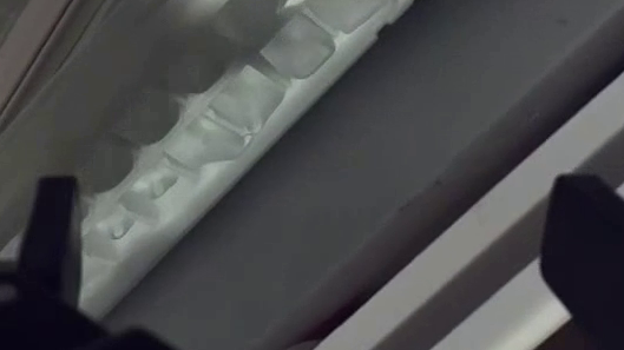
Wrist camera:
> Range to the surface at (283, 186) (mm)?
Maybe 460 mm.
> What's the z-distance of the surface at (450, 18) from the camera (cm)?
It's about 44.4 cm away.
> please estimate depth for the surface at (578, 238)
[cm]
Estimated at 16.1 cm.
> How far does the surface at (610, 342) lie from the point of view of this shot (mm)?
Its depth is about 151 mm.
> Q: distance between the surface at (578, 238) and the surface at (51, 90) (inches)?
Looks like 11.6 in.
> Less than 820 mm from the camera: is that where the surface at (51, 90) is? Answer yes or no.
yes
